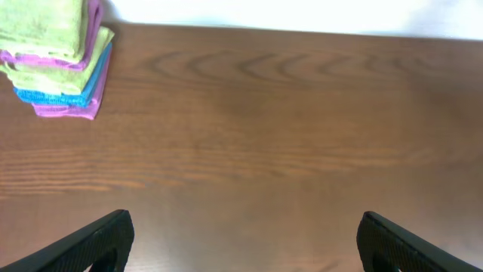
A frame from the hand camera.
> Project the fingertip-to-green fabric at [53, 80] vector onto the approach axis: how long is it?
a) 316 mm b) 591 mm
a) 316 mm
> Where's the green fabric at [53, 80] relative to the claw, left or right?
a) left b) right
a) left
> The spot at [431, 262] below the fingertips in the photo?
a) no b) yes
b) yes
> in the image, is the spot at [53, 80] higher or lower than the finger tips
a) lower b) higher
b) higher
